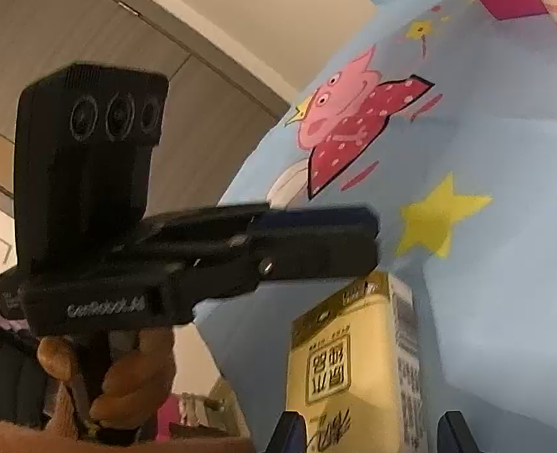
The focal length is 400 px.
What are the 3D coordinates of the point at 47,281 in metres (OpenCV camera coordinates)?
(-0.085, 0.014, 0.128)

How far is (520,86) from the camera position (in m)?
0.177

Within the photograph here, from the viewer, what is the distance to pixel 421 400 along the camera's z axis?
11.6 cm

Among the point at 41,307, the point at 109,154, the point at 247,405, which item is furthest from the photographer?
the point at 247,405

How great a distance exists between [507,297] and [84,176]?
0.172 meters

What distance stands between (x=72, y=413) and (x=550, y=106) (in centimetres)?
29.9

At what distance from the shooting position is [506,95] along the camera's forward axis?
0.182 metres

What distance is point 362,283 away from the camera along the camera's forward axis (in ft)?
0.466

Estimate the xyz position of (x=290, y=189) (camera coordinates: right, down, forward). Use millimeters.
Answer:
(10, -31, 338)

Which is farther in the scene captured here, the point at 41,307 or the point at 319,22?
the point at 319,22

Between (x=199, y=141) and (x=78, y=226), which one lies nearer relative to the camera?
(x=78, y=226)

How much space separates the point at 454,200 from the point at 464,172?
17 millimetres

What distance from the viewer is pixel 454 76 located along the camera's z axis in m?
0.238

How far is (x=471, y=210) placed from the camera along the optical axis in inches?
6.10

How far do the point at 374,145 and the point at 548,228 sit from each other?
158 millimetres

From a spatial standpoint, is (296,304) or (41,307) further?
(296,304)

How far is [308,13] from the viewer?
88.5cm

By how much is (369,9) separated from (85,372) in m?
0.781

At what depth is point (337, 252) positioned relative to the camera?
13.6 cm

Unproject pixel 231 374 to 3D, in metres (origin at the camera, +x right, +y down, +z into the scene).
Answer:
(-0.033, 0.093, 0.245)

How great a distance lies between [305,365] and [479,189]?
105mm

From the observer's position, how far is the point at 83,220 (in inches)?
6.33

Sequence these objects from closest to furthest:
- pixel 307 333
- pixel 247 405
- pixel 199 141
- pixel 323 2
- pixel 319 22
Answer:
pixel 307 333 < pixel 247 405 < pixel 323 2 < pixel 319 22 < pixel 199 141
